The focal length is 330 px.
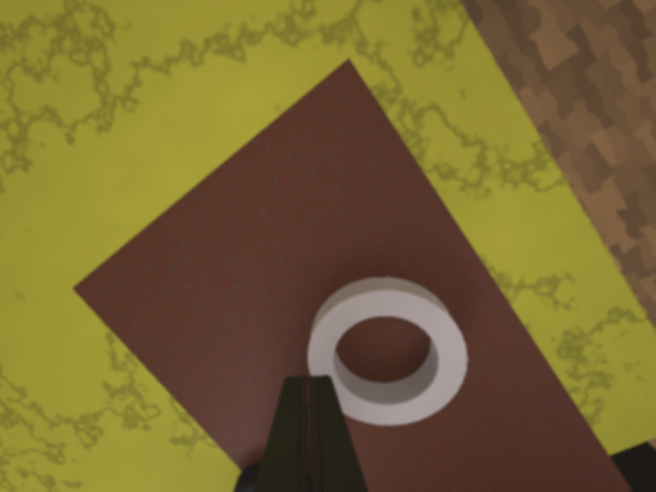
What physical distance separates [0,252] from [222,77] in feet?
0.80

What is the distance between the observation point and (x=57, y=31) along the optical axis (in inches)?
8.23

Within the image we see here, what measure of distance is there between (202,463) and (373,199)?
30.4 cm

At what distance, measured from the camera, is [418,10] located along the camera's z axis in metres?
0.20

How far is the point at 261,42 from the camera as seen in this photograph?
20.6 centimetres

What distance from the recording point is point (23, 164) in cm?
23.8

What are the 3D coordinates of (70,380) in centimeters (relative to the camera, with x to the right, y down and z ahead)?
(-24.5, 12.7, 29.9)

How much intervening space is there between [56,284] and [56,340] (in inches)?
2.25

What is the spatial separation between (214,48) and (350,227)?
0.496 feet

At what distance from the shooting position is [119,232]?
25.1 centimetres

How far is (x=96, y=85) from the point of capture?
21.8cm

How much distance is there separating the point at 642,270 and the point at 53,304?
1299mm

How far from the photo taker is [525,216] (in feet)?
0.76

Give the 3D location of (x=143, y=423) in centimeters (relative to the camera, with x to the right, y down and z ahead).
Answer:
(-17.8, 17.0, 30.9)

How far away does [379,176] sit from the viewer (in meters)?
0.23

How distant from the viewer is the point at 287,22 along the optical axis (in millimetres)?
202

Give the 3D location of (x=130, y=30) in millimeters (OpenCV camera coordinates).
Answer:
(-132, -144, 207)
